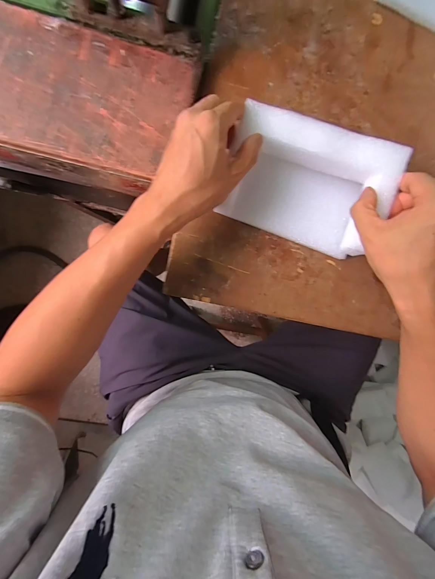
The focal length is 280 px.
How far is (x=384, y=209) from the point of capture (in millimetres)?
288

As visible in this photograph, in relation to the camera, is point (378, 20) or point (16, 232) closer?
point (378, 20)

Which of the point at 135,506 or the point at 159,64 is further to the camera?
the point at 159,64

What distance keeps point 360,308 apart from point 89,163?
382mm

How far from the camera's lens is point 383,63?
0.354 m

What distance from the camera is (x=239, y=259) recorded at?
1.189 ft

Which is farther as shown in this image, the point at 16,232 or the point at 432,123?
the point at 16,232

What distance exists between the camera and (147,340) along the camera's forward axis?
0.478m

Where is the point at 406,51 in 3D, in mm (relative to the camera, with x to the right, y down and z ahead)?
(237, -299, 354)

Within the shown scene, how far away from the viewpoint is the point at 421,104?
357 millimetres

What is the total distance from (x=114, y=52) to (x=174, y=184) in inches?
7.60

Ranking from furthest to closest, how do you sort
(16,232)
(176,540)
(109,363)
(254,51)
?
(16,232), (109,363), (254,51), (176,540)

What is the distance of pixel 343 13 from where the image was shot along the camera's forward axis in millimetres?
350

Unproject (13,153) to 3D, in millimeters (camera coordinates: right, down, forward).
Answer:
(-251, -168, 347)

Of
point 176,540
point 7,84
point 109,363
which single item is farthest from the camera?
point 109,363

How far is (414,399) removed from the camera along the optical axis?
29.7cm

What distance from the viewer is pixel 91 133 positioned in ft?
1.045

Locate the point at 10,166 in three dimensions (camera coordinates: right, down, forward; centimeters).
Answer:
(-31.4, -18.7, 42.8)

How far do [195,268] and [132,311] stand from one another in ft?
0.618

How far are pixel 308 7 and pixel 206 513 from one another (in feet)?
1.799

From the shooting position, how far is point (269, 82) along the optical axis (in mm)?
351

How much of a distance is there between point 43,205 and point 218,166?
117.8 centimetres

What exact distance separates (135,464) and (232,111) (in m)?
0.318
